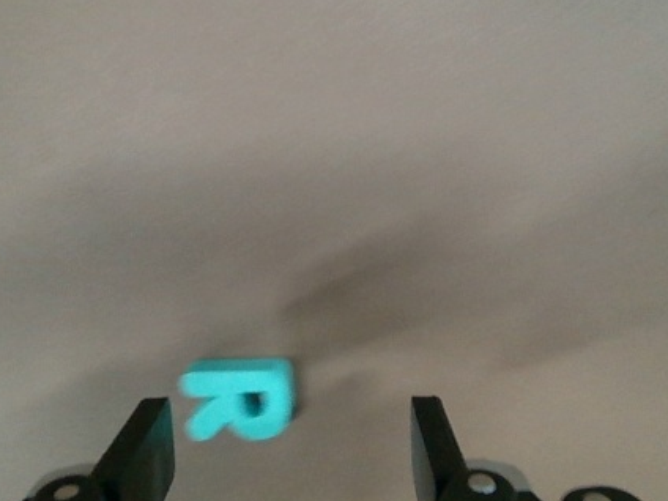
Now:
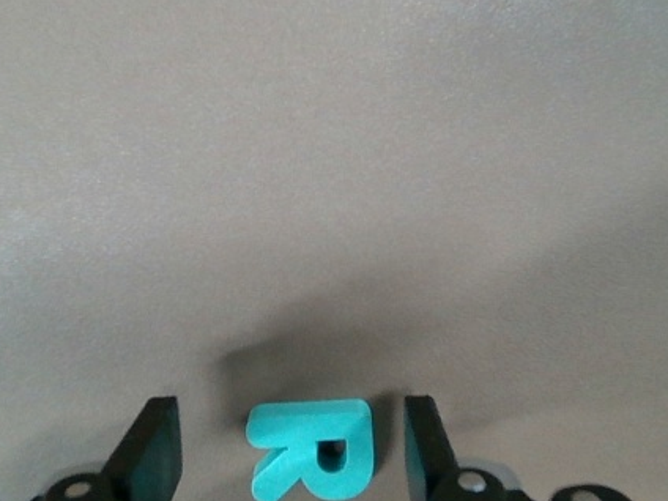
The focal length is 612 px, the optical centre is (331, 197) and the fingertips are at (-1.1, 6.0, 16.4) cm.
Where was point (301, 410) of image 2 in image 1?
[229, 367]
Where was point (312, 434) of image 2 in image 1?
[239, 386]
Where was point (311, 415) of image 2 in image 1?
[239, 371]
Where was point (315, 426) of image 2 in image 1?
[242, 380]
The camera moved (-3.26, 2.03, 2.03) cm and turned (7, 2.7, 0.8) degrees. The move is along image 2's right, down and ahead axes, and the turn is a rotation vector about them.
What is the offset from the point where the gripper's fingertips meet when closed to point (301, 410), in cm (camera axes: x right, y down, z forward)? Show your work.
Same point in image 1: (229, 367)
Lens distortion: small
With the camera's turn undone = (229, 367) rotated by (-7, -2.7, -0.8) degrees = (197, 455)
Parallax in x = 197 - 301 = -104 px
Pixels from centre = 197 - 331 = -134 px
Depth = (focal length · move right - pixels from centre · move ahead) / parallax = (612 · (-3.26) - (-134) · 2.03) / (-104) = (-1995.12 - (-272.02)) / (-104) = -1723.1 / (-104) = 16.6 cm
Right of the camera = (x - centre x) · depth / focal length = (301 - 331) · 16.6 / 612 = -0.8 cm
Down from the camera = (y - centre y) · depth / focal length = (410 - 197) · 16.6 / 612 = 5.8 cm
Offset = (right, down, depth) - fingertips = (-0.8, 5.8, 16.6) - (-1.1, 6.0, 16.4) = (0.3, -0.2, 0.2) cm
Between the fingers? yes
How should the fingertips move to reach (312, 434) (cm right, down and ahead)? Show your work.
Same point in image 1: (239, 386)
Lens distortion: small
With the camera's turn undone = (239, 386) rotated by (-7, -2.7, -0.8) degrees = (207, 475)
Parallax in x = 207 - 312 = -105 px
Pixels from centre = 207 - 331 = -124 px
Depth = (focal length · move right - pixels from centre · move ahead) / parallax = (612 · (-3.26) - (-124) · 2.03) / (-105) = (-1995.12 - (-251.72)) / (-105) = -1743.4 / (-105) = 16.6 cm
Right of the camera = (x - centre x) · depth / focal length = (312 - 331) · 16.6 / 612 = -0.5 cm
Down from the camera = (y - centre y) · depth / focal length = (434 - 197) · 16.6 / 612 = 6.4 cm
Offset = (right, down, depth) - fingertips = (-0.5, 6.4, 16.6) - (-1.1, 6.0, 16.4) = (0.6, 0.4, 0.2) cm
Between the fingers? yes
